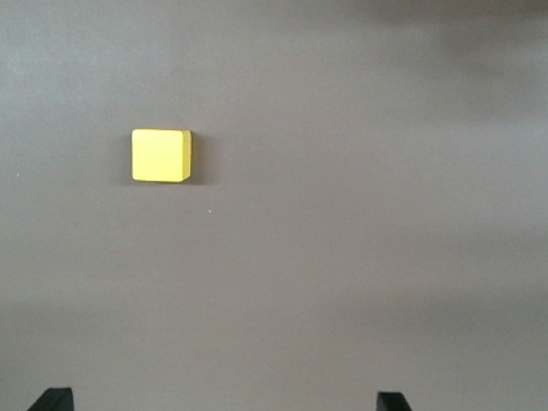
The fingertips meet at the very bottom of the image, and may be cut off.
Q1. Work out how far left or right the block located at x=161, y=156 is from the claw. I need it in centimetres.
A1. left: 8.5 centimetres

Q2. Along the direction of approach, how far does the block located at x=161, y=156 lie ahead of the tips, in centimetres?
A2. around 34.5 centimetres

